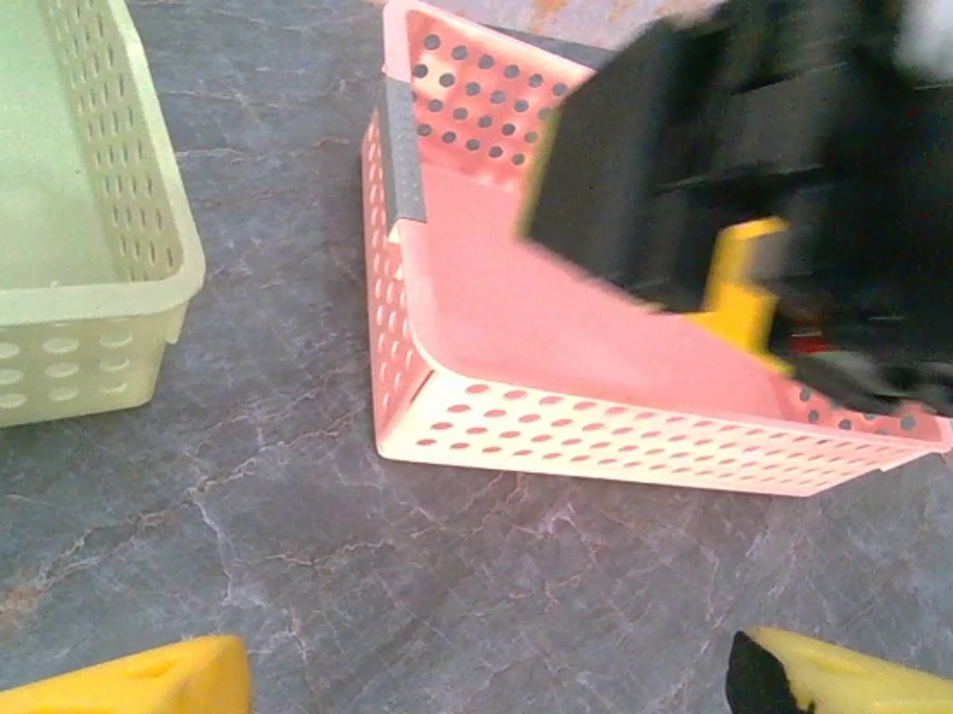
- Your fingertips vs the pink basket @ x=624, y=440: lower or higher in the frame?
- The fingertips are lower in the frame.
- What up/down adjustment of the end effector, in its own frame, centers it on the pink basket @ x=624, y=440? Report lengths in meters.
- In the gripper's own frame, the vertical correction needed to align with the pink basket @ x=624, y=440 is 0.063 m down.
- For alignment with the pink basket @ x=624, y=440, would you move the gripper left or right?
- In the photo, the pink basket @ x=624, y=440 is found to the right of the gripper.
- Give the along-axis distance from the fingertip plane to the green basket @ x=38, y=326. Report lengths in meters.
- Only counting the approach direction, the green basket @ x=38, y=326 is forward of the fingertip plane by 0.092 m.
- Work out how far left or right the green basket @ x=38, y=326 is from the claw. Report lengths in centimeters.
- In the left-right direction, the green basket @ x=38, y=326 is displaced from the claw by 11.3 cm left.
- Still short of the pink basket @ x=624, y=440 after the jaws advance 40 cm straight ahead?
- no
